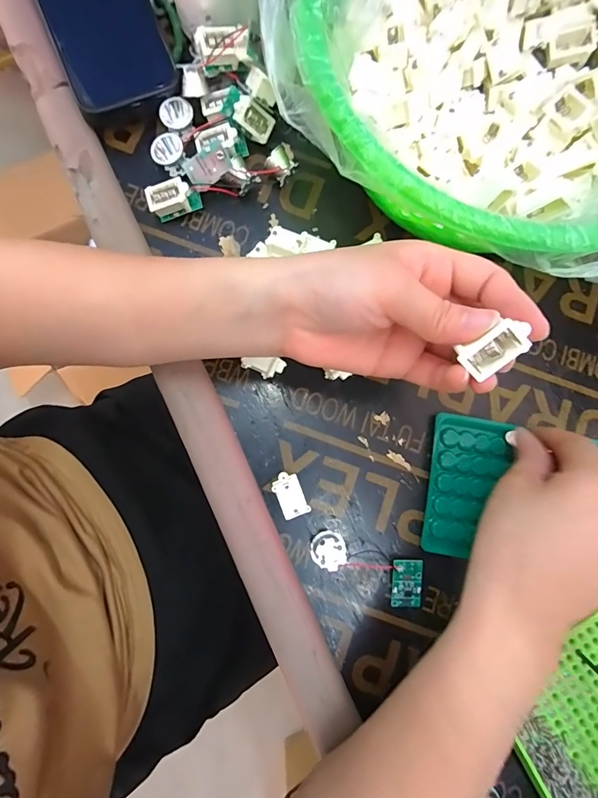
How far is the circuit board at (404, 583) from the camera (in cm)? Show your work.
Edge pixels: (407, 559), (405, 607)
Physical span ≈ 3.3 cm
Apparent span = √((407 - 405)² + (607 - 559)²) = 48 px
Focal length ≈ 390 px
Depth = focal length × physical span / apparent span = 390 × 3.3 / 48 = 26.8 cm
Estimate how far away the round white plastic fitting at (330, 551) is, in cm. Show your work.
Edge pixels: (328, 530), (328, 571)
Physical span ≈ 2.8 cm
Apparent span = 571 - 530 = 41 px
Depth = focal length × physical span / apparent span = 390 × 2.8 / 41 = 26.6 cm
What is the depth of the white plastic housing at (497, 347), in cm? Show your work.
Edge pixels: (463, 367), (531, 327)
Physical span ≈ 3.6 cm
Apparent span = √((531 - 463)² + (367 - 327)²) = 79 px
Depth = focal length × physical span / apparent span = 390 × 3.6 / 79 = 17.8 cm
